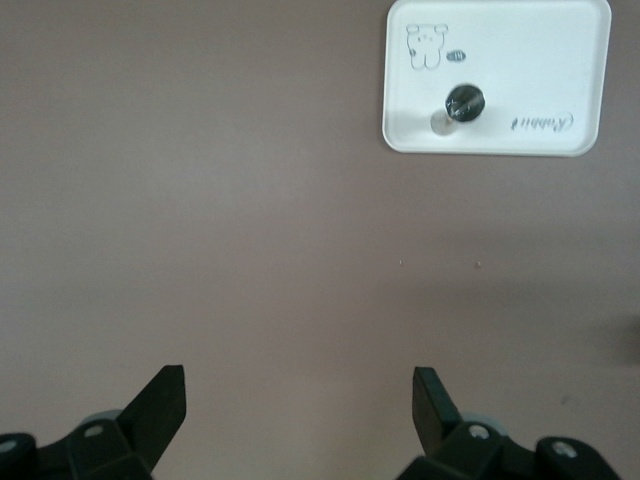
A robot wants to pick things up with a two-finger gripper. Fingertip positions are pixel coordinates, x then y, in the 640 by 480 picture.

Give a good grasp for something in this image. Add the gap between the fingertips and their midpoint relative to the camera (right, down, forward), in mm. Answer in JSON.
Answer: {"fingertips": [[443, 87], [476, 128]], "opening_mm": 66, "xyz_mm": [174, -173, 491]}

